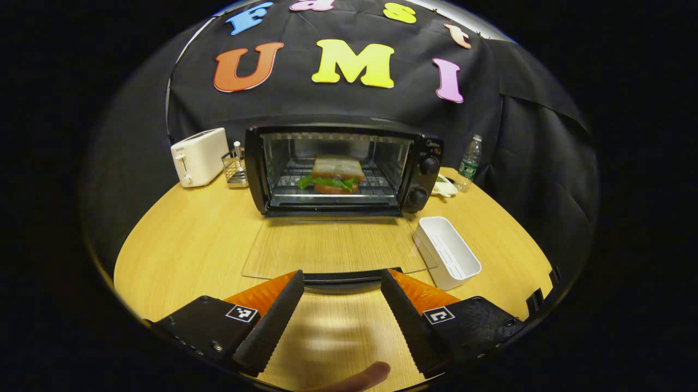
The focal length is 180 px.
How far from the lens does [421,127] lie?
0.627 m

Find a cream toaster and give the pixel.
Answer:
(199, 157)

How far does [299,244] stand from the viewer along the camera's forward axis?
277 mm

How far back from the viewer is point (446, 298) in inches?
3.22

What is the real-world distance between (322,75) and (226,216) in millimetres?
608

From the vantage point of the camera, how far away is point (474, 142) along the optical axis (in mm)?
376

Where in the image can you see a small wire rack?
(234, 169)

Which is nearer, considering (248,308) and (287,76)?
(248,308)

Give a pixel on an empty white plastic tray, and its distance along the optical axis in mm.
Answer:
(447, 251), 267 mm

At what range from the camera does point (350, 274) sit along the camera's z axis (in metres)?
0.213

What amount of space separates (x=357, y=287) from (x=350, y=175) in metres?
0.221

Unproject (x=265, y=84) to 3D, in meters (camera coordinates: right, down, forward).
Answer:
(-0.303, -0.489, 0.457)

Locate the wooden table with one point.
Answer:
(180,245)

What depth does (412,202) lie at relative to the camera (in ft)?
1.043

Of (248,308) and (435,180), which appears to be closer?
(248,308)

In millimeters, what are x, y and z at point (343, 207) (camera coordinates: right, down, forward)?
(-5, 15, 328)

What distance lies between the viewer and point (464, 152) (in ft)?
2.306

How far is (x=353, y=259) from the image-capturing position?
26.0cm

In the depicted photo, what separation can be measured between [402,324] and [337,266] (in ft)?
0.576

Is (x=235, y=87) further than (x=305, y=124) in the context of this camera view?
Yes

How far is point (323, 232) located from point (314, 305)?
0.495ft

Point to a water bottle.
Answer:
(470, 159)

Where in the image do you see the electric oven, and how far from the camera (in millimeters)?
[343,169], 333 millimeters
